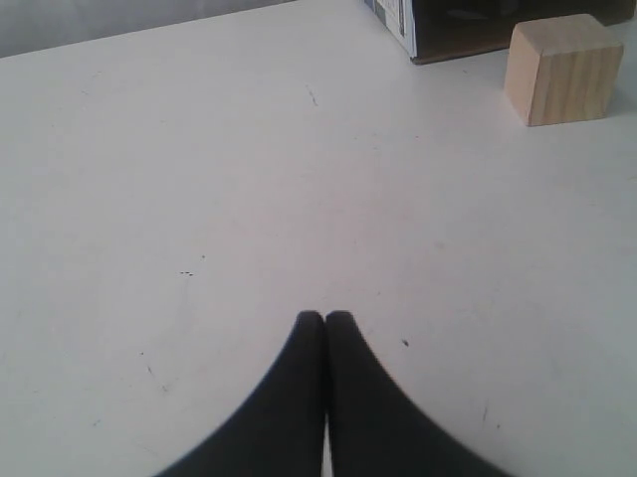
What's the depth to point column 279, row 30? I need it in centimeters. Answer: 67.2
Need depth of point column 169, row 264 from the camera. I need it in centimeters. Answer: 35.7
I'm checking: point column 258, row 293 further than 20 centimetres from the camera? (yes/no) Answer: Yes.
